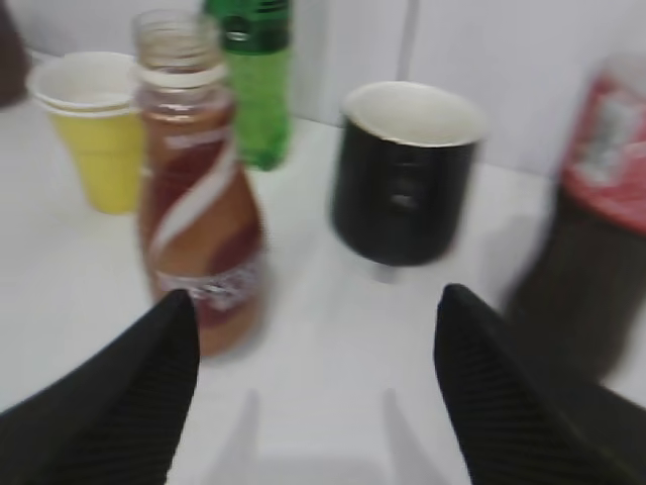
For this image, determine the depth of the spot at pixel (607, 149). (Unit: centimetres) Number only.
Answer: 17.5
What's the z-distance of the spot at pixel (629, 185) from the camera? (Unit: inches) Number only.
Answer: 6.8
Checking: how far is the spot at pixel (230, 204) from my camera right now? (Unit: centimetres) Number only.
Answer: 17.7
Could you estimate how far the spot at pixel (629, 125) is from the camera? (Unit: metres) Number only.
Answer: 0.166
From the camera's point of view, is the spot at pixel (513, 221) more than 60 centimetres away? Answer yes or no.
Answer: No
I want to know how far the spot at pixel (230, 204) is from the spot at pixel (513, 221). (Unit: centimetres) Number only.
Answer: 21.6
